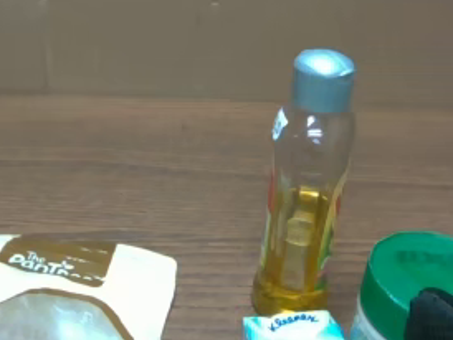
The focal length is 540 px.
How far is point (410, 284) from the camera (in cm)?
24.1
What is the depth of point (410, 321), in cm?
9.6
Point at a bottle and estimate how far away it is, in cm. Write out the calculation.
Location: (314, 119)
Edge pixels: (270, 179), (340, 188)
Apparent size = √((340 - 270)² + (188 - 179)²) = 71 px
True size ≈ 3.7 cm
Depth = focal length × true size / apparent size = 540 × 3.7 / 71 = 28.1 cm
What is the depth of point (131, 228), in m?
0.411
